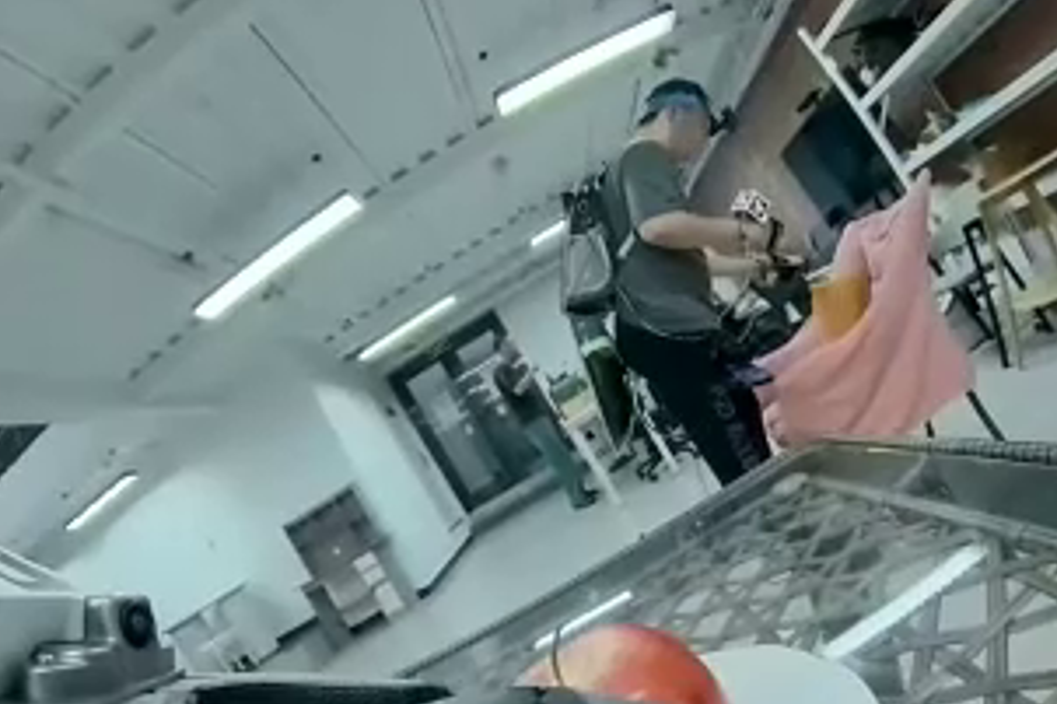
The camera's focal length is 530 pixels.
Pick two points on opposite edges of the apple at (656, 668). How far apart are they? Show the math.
True size ~ 4.9 cm
Endpoints: (564, 648), (718, 682)
Size in the image = sqrt((718 - 564)**2 + (682 - 648)**2) = 158 px
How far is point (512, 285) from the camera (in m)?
5.068
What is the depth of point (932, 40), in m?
1.750
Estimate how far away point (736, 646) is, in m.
0.265
